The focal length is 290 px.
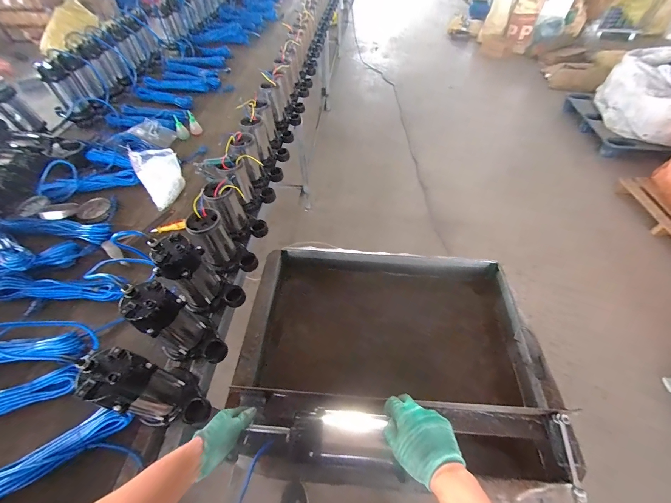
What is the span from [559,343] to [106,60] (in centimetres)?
294.7

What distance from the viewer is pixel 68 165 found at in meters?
1.086

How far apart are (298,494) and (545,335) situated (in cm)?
152.1

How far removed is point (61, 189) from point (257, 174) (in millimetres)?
760

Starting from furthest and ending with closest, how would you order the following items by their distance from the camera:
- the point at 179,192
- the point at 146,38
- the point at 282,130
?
the point at 146,38
the point at 282,130
the point at 179,192

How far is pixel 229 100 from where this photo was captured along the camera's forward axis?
152.2 centimetres

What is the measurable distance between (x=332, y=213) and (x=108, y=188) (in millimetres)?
1418

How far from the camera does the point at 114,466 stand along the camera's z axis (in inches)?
28.89

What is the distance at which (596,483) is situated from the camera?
5.065 feet

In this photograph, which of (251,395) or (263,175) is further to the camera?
(263,175)

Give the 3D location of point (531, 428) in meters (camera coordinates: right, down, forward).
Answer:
(0.431, 0.389, 0.631)

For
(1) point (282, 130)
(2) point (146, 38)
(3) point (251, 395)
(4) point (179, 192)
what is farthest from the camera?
(2) point (146, 38)

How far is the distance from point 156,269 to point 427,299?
0.937 meters

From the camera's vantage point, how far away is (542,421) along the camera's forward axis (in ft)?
2.059

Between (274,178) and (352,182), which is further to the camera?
(352,182)

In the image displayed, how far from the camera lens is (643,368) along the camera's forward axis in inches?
57.71

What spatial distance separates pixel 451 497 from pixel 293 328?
61.5 centimetres

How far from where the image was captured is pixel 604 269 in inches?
81.56

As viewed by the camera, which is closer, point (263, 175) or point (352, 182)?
point (263, 175)

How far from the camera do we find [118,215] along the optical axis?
1.047 m

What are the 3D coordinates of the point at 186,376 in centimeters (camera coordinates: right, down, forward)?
(-35.2, 29.5, 67.6)

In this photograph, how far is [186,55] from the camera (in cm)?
189.9

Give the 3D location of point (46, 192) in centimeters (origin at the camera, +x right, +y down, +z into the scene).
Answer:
(-109.9, -22.5, 108.8)
